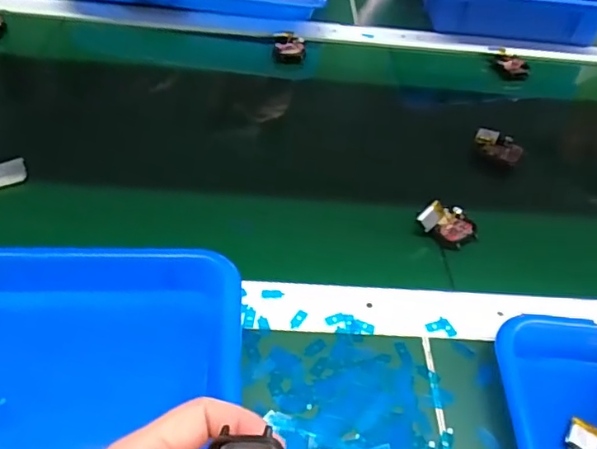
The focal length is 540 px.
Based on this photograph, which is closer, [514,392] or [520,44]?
[514,392]

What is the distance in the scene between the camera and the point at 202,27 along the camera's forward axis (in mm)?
678

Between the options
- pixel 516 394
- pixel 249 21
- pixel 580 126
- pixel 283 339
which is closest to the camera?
pixel 516 394

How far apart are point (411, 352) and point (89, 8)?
567 mm

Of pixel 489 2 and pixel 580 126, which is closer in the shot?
pixel 489 2

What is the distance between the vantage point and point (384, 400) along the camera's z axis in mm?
344

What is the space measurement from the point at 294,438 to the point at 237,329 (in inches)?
2.88

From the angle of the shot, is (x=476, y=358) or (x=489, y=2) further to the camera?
(x=489, y=2)

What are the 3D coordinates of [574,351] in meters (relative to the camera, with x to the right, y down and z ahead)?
(0.194, 0.089, 0.381)

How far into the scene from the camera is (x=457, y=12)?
0.72 meters

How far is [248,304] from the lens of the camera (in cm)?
38.5

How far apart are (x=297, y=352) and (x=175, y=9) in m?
0.49

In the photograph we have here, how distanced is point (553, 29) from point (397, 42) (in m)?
0.21

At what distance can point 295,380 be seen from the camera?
1.140 ft

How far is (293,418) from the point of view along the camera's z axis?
32.9cm

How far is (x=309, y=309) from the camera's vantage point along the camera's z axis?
1.270ft

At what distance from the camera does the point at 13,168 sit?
448 millimetres

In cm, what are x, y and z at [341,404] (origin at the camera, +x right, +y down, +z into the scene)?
(2.7, 11.3, 33.9)

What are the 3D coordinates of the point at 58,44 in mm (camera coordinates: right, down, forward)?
(-292, -218, 657)

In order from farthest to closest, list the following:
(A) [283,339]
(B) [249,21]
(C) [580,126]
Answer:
1. (C) [580,126]
2. (B) [249,21]
3. (A) [283,339]

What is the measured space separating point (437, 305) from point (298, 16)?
17.03 inches

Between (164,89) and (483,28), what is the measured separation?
0.46 m

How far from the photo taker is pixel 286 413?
0.33 m
